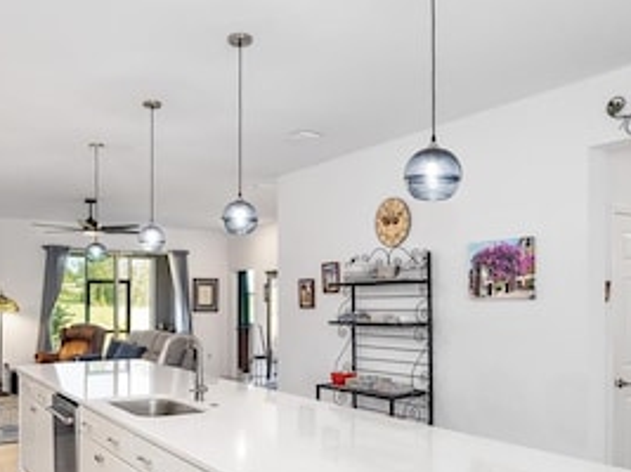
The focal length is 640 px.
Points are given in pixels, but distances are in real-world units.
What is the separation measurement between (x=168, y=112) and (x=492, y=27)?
7.21ft

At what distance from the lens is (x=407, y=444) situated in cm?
224

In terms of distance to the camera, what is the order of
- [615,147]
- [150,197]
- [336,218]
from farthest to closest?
[150,197] > [336,218] > [615,147]

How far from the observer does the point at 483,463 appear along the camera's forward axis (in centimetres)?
200

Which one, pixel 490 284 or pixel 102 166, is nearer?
pixel 490 284

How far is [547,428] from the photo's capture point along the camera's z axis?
4.14 m

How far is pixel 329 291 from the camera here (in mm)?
5998

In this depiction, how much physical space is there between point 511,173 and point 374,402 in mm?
2199

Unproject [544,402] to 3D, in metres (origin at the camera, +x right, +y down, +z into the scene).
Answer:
(1.47, 1.09, 4.17)

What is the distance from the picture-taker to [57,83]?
382 centimetres

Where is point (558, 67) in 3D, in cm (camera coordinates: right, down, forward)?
(136, -93, 390)

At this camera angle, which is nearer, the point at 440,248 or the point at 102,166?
the point at 440,248

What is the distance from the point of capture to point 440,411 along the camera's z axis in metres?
4.87

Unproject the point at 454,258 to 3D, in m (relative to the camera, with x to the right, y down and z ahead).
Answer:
(1.02, 0.19, 4.89)

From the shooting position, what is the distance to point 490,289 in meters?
4.58

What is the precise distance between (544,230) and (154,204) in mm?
5440

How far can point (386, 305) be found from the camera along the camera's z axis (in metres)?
5.42

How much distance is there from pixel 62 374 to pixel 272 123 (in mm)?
2372

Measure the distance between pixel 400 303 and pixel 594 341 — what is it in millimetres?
1650

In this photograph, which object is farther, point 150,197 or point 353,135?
point 150,197

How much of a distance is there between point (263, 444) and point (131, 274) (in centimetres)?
885

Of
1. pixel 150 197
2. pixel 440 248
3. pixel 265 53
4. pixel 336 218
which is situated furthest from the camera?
pixel 150 197

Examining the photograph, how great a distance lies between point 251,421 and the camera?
103 inches
